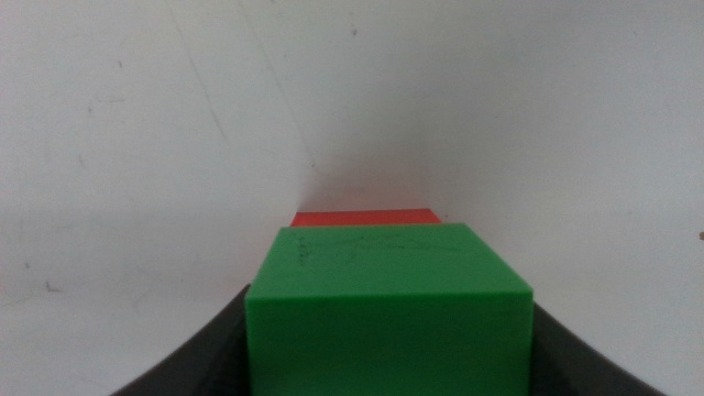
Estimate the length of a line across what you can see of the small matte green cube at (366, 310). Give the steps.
Real size: about 5.6 cm
Edges: (245, 311), (531, 309)
Size in the image = sqrt((531 - 245)^2 + (311 - 309)^2) = 286 px
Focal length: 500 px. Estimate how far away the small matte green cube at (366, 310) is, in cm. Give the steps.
Depth = focal length * real size / size in the image = 500 * 5.6 / 286 = 9.8 cm
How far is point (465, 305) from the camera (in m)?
0.10
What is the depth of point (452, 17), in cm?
16.8
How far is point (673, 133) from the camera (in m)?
0.18
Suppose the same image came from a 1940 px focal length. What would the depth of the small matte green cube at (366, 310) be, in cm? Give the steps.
Depth = focal length * real size / size in the image = 1940 * 5.6 / 286 = 38.0 cm
